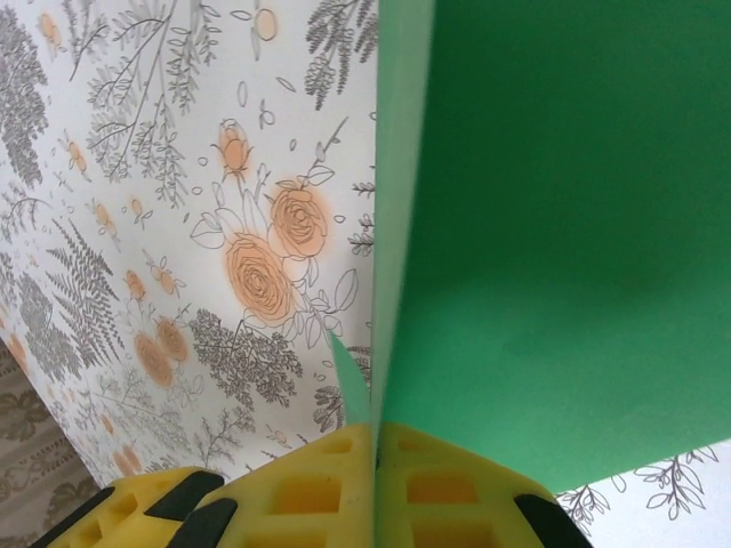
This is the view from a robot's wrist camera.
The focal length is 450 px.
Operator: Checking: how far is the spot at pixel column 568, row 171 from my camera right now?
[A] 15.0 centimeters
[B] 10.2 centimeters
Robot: [B] 10.2 centimeters
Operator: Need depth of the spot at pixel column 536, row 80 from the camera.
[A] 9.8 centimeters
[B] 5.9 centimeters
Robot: [A] 9.8 centimeters
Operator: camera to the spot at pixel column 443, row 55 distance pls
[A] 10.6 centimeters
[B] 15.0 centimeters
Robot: [A] 10.6 centimeters
